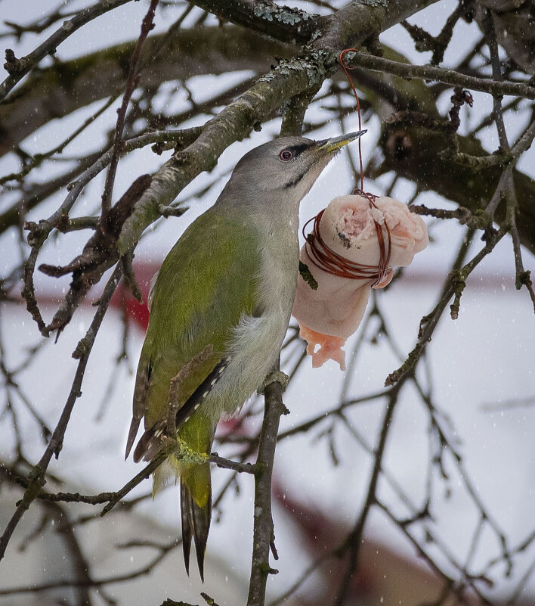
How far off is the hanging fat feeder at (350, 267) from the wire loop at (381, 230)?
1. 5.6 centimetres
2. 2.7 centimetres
2
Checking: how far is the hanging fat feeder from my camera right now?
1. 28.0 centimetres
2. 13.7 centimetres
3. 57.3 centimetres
3
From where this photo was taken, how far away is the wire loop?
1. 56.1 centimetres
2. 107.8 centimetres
1
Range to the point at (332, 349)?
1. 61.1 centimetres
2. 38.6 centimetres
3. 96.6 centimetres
1
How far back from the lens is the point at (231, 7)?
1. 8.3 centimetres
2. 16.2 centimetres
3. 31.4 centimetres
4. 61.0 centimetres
4
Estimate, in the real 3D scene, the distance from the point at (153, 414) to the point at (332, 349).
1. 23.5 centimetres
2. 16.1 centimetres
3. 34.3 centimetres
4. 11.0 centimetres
4
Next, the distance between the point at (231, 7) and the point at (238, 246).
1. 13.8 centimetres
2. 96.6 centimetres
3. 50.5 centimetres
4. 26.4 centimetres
1
